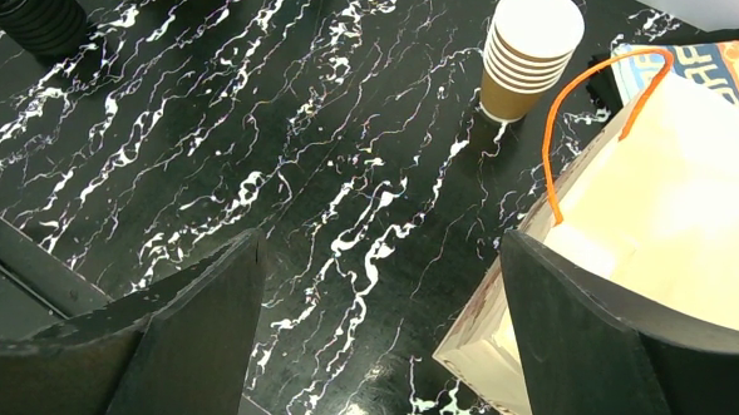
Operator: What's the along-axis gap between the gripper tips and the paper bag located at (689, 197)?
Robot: 10.3 cm
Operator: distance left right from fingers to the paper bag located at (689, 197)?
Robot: 19.0 cm to the right
